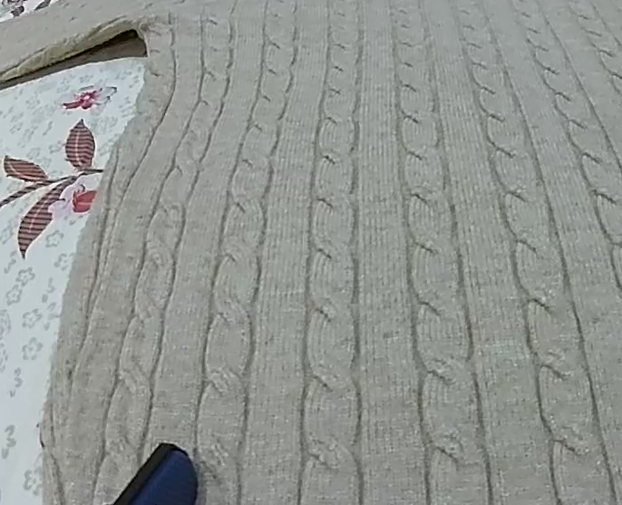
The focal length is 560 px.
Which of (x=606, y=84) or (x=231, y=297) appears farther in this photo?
(x=606, y=84)

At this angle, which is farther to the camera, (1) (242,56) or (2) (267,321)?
(1) (242,56)

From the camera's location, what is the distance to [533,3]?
0.758ft

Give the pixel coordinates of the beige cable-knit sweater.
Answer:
[481, 216]

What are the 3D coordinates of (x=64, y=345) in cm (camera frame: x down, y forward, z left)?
(2.3, 13.9, 6.7)

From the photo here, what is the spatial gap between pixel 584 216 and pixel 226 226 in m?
0.10

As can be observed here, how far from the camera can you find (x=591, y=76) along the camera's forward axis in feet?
0.60

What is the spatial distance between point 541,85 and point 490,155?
0.05 m

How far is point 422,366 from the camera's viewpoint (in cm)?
11.5

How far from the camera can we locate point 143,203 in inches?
6.64

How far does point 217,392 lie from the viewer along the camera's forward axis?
0.394 ft

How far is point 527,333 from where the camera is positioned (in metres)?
0.12

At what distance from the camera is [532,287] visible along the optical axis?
12.3 centimetres

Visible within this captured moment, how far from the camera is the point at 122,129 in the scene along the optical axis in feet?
0.71

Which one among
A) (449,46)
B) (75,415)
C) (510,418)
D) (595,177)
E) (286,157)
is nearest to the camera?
(510,418)

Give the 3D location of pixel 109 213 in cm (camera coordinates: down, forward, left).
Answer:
(-1.3, 17.0, 6.5)

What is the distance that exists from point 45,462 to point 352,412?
77mm

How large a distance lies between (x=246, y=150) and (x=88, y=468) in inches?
4.17
